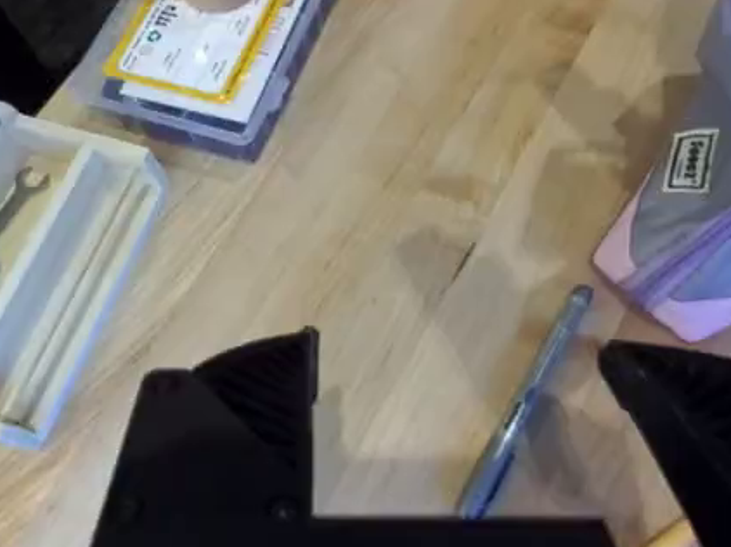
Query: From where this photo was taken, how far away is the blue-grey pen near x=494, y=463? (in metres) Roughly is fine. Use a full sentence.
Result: The distance from the camera to the blue-grey pen near x=494, y=463 is 0.32 m.
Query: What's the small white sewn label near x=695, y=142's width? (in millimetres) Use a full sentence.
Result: The true width of the small white sewn label near x=695, y=142 is 20 mm.
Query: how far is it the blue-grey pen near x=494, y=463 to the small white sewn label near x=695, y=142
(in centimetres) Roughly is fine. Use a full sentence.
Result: Measured in 3D, the distance from the blue-grey pen near x=494, y=463 to the small white sewn label near x=695, y=142 is 19 cm.
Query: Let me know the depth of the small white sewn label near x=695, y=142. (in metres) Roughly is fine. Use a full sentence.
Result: The small white sewn label near x=695, y=142 appears at a camera distance of 0.32 m.
